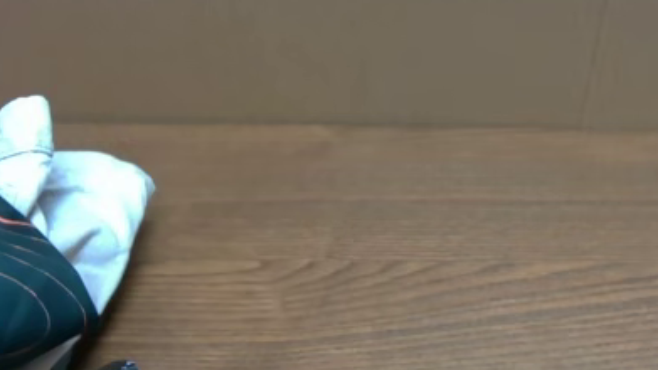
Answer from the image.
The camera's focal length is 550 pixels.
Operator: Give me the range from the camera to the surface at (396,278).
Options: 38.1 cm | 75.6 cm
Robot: 38.1 cm
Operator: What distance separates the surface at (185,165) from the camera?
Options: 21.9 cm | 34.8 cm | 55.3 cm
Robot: 55.3 cm
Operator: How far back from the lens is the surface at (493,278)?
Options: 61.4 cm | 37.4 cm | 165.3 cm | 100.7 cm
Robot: 37.4 cm
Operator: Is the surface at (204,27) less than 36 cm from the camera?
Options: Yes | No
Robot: No
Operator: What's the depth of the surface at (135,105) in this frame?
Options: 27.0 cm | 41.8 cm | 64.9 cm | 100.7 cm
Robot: 64.9 cm
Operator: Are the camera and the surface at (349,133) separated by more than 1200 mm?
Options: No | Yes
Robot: No
